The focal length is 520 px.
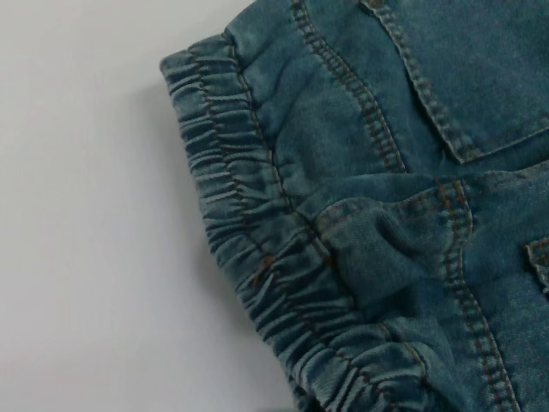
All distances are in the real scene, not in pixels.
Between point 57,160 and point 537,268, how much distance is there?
25.1 centimetres

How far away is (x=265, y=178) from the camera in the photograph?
0.266 m

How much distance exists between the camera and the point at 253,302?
239 millimetres

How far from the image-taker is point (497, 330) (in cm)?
22.9

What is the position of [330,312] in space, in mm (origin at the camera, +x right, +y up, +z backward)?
(28, -47, -235)

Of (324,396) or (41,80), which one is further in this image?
(41,80)

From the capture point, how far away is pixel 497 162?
26.3 cm

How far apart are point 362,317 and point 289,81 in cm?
13.2

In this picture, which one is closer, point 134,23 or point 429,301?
point 429,301

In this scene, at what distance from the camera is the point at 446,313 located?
234mm

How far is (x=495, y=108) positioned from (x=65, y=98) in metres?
0.240

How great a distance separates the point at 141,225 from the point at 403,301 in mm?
136

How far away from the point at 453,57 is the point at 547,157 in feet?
0.242

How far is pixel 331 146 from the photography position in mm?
264

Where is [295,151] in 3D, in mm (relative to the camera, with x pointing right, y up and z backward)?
(14, 29, -268)

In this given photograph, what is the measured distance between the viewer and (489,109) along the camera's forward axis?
0.897ft

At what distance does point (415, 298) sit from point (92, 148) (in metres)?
0.190

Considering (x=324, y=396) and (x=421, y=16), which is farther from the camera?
(x=421, y=16)

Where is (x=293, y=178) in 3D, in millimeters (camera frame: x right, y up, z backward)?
(12, 15, -262)

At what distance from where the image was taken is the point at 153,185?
0.928 ft

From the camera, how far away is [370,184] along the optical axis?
0.253 m
